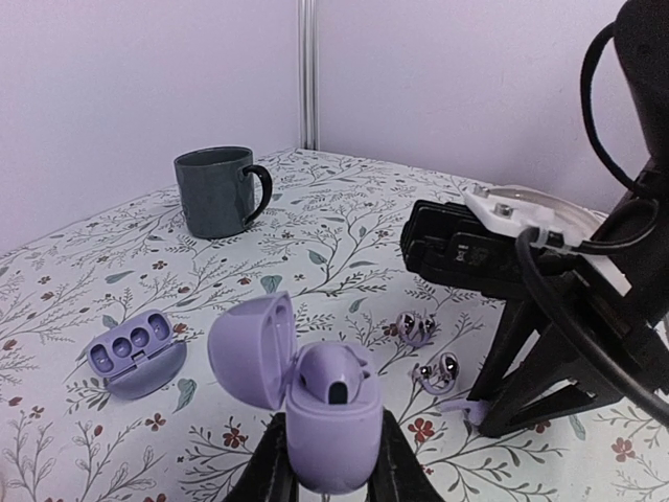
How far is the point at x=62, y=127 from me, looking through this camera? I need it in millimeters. The point at x=62, y=127 sits about 380 millimeters away.
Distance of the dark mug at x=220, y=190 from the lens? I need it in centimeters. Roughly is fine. Maybe 36 centimeters.
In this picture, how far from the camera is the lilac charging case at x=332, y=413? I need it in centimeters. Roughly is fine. That's 6 centimeters.
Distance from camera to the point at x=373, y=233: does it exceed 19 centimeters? Yes.
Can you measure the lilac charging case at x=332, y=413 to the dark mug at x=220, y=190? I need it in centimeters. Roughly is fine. My estimate is 33 centimeters.
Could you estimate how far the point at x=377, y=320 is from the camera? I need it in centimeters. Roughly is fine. Maybe 26 centimeters.
